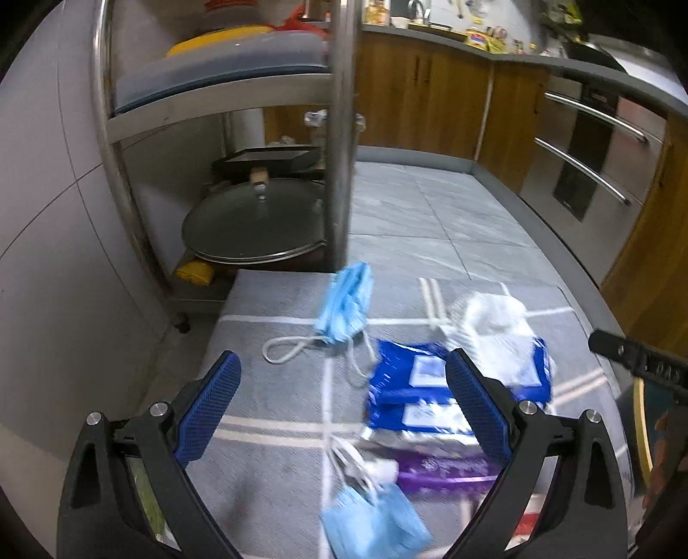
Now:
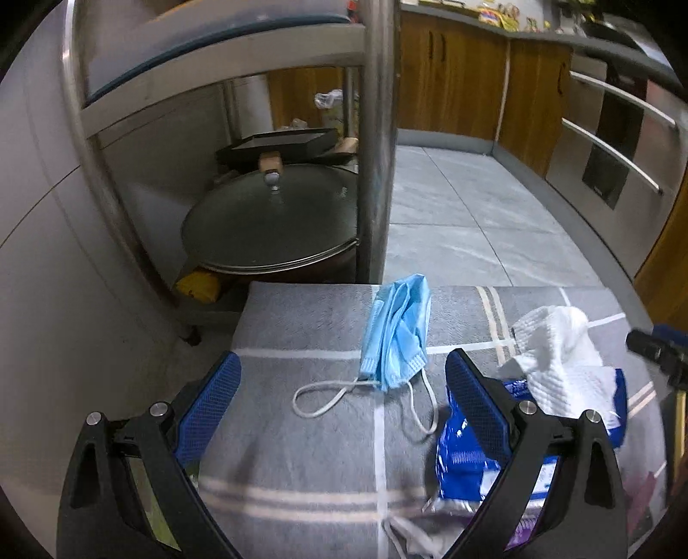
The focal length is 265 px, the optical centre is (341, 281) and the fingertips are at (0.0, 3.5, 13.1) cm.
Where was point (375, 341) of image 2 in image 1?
[327, 309]
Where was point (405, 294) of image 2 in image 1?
[352, 276]
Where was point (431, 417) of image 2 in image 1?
[369, 368]
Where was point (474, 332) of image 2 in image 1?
[412, 311]
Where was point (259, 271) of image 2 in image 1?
[244, 262]
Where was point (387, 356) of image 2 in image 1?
[335, 319]
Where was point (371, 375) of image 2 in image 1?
[322, 331]
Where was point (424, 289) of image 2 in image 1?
[366, 272]
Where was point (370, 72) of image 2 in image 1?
[335, 110]
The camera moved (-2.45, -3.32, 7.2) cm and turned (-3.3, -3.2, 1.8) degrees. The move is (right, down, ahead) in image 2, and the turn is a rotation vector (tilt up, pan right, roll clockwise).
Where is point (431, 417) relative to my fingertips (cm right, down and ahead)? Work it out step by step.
In image 1: (369, 368)
Lens distortion: too large to triangulate
Depth: about 17.2 cm
Right of the camera: about 6.8 cm
Down from the camera: about 10.2 cm
Offset = (right, down, depth) - fingertips = (6.8, 10.2, 17.2) - (0.0, 3.5, 13.1) = (6.8, 6.7, 4.1) cm
Between the fingers? no
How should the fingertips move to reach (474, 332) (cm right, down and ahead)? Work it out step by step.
In image 1: (412, 311)
Lens distortion: too large to triangulate
Depth: about 22.1 cm
Right of the camera: about 12.4 cm
Down from the camera: about 4.7 cm
Offset = (right, down, depth) - fingertips = (12.4, 4.7, 22.1) - (0.0, 3.5, 13.1) = (12.4, 1.2, 9.0) cm
Between the fingers? no
